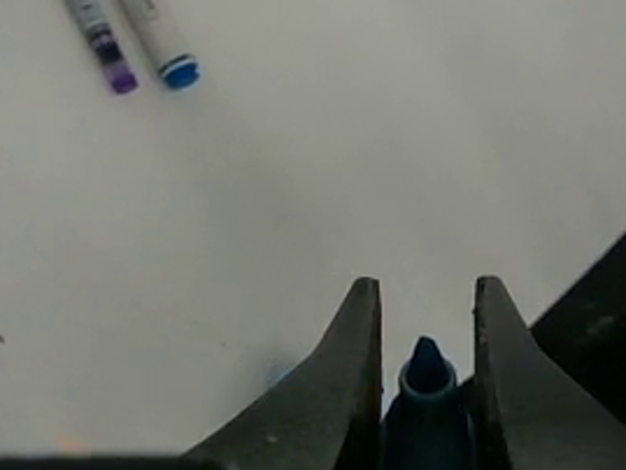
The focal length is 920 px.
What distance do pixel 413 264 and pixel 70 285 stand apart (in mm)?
163

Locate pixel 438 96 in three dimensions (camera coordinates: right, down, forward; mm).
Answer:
(69, -75, 489)

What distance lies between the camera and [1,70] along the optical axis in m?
0.356

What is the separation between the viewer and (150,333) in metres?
0.351

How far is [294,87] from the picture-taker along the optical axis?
1.421 ft

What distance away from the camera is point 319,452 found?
0.083m

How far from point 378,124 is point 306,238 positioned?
0.273ft

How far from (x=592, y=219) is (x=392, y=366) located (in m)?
0.190

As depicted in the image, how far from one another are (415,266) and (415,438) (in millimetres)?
311

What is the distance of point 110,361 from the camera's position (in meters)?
0.339

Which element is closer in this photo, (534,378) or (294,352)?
(534,378)

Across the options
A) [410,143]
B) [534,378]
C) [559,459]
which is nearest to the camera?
[559,459]

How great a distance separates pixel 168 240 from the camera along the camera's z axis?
1.209 ft

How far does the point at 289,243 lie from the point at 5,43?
0.449 ft

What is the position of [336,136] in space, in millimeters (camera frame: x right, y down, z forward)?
(12, -47, 436)

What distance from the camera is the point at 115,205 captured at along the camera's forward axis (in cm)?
36.1

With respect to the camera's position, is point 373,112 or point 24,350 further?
point 373,112

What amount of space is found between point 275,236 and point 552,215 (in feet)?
0.614

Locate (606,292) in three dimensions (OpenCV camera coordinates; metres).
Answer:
(0.049, 0.010, 0.148)

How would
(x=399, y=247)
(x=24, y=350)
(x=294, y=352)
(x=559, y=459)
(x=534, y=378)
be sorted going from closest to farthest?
(x=559, y=459) → (x=534, y=378) → (x=24, y=350) → (x=294, y=352) → (x=399, y=247)

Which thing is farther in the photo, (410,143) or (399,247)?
(410,143)

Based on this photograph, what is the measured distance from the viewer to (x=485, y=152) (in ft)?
1.614

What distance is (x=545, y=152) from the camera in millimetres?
524
